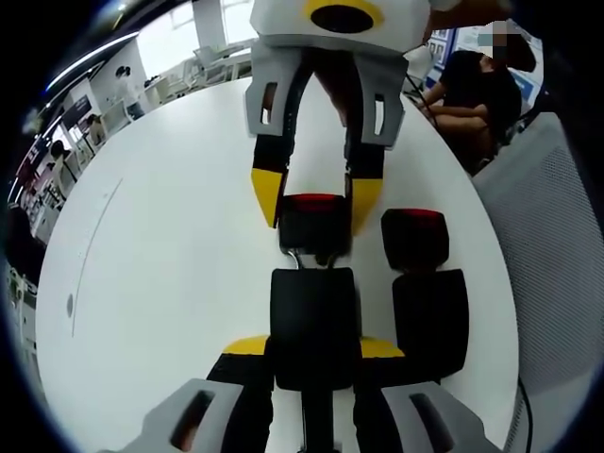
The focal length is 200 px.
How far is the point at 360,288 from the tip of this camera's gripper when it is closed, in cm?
4.8

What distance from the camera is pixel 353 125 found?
0.367ft

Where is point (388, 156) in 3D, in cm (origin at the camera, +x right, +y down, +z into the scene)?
(9.2, -10.2, 21.3)

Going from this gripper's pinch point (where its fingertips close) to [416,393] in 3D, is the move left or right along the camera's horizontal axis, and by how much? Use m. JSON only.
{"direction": "right", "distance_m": 0.033}

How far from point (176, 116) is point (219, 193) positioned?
369 millimetres

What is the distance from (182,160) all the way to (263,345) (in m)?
0.265

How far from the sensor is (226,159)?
21.6cm

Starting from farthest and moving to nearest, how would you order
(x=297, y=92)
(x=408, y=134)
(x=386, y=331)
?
1. (x=408, y=134)
2. (x=386, y=331)
3. (x=297, y=92)

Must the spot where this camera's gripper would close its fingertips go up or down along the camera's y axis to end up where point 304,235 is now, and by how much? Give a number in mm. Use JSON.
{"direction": "up", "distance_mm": 62}

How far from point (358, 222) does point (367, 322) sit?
0.244 feet

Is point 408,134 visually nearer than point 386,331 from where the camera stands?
No

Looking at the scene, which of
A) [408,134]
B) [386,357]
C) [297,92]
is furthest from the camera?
[408,134]

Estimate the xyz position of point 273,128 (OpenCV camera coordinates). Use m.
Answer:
(-0.024, -0.069, 0.108)

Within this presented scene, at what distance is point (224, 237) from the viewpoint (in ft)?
0.537

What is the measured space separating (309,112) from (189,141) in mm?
199

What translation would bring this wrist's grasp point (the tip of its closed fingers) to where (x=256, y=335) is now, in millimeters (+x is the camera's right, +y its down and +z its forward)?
(-43, 8, 11)

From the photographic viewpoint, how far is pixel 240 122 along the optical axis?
0.865ft

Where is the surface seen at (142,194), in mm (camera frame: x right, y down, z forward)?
(-237, -65, 199)

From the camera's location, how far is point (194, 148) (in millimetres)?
236

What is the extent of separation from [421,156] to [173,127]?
456 mm

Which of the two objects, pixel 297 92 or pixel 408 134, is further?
pixel 408 134

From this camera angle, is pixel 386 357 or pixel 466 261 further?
pixel 466 261

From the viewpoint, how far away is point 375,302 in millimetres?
136

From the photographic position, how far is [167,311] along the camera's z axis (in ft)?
0.430

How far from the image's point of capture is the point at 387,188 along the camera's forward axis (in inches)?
7.39

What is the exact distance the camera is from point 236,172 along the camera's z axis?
0.203 meters

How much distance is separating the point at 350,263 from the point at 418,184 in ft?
0.411
